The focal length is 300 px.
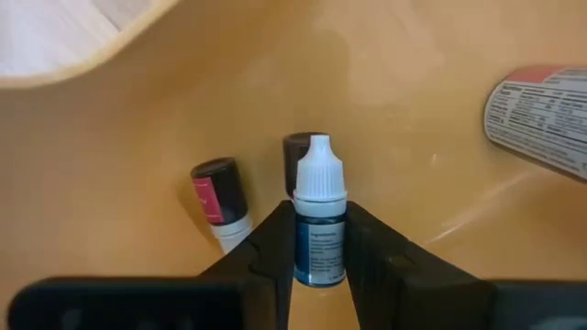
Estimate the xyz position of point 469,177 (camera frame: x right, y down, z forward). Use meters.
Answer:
(0.077, 0.006, 0.129)

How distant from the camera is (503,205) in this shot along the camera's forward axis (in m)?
0.132

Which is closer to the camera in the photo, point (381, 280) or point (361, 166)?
point (381, 280)

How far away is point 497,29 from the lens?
0.369 feet

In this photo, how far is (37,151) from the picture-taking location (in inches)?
5.45

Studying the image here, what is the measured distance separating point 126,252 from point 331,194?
0.395ft

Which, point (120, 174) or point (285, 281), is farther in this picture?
point (120, 174)

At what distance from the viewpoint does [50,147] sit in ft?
0.447

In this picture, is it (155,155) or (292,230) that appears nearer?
(292,230)

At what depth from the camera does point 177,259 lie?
0.150 meters

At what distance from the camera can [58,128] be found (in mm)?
133

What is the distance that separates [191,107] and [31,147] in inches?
3.18

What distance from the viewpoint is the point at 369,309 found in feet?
0.265

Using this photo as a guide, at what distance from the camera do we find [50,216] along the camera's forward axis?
149 mm

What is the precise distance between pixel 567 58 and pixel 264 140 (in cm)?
12.3

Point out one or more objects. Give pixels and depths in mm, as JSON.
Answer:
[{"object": "larger labelled bottle", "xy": [540, 114], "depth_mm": 96}, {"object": "pink label", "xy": [208, 199], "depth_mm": 120}, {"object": "small blue bottle", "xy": [320, 225], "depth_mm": 91}]

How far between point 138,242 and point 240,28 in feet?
0.375

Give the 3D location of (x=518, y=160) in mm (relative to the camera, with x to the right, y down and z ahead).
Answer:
(96, -2, 126)
